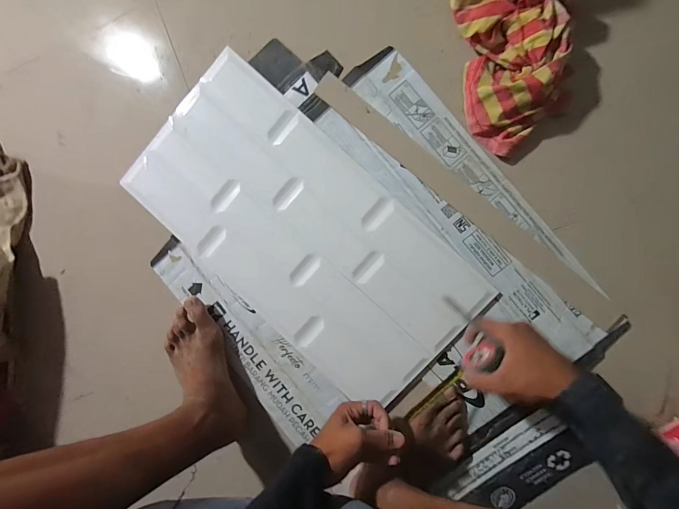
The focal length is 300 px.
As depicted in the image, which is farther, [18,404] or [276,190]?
[18,404]

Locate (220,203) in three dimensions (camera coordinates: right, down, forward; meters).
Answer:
(-0.203, -0.087, 0.514)

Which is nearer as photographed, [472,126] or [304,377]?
[472,126]

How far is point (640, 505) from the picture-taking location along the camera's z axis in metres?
0.298

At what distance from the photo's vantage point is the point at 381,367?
51.1 centimetres

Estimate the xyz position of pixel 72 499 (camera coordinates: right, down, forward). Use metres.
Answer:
(-0.250, 0.230, 0.284)

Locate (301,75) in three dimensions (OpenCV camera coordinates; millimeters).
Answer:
(-63, -293, 495)

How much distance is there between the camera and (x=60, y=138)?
0.560 metres

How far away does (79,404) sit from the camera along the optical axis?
556 mm

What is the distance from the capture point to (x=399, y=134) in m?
0.490

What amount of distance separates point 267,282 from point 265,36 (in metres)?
0.410

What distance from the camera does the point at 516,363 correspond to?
37.5 centimetres

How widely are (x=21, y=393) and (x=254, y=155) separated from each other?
0.622 meters

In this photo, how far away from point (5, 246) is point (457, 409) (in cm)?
83.2

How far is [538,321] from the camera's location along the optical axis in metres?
0.488

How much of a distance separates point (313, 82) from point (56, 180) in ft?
1.635

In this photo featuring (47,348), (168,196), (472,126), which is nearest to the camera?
(472,126)

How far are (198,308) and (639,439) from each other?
0.582m

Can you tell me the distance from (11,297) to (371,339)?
2.118 ft

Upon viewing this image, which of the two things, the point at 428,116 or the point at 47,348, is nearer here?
the point at 428,116

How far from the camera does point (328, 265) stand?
1.659 ft

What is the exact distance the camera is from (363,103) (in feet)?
1.581

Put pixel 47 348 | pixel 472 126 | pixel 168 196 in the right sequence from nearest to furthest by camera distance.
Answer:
1. pixel 472 126
2. pixel 168 196
3. pixel 47 348
